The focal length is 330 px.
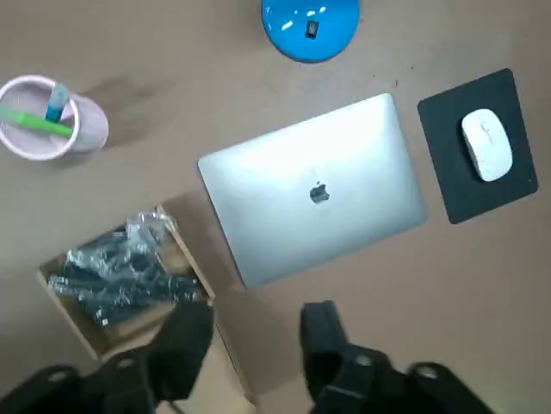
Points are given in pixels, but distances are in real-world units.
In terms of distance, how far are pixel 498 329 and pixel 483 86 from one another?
0.414 m

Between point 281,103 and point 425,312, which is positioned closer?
point 281,103

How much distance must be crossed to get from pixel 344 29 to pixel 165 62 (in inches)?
10.14

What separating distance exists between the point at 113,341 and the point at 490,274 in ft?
2.043

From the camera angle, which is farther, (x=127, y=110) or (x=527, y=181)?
(x=527, y=181)

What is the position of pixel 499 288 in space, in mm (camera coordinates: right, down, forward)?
(382, 134, 569)

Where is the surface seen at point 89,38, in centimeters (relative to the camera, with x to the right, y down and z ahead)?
(-25.6, -23.4, 44.8)

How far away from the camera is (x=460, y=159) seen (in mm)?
528

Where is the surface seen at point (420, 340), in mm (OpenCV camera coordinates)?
(244, 222, 567)

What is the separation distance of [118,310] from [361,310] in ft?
1.230

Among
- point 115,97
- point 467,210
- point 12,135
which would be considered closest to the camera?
point 12,135

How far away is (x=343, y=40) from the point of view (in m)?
0.473

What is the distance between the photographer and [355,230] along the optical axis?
52.1cm

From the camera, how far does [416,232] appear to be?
53.8 centimetres

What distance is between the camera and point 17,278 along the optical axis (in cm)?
48.2

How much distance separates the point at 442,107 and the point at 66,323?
662 mm

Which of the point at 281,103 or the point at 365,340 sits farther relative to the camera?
the point at 365,340

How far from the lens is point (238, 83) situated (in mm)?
477

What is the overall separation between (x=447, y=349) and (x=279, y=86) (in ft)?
1.713

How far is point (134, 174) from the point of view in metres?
0.480

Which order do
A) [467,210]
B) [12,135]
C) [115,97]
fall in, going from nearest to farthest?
[12,135], [115,97], [467,210]

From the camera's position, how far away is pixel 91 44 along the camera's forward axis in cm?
44.9

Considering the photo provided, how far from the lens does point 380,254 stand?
21.13 inches
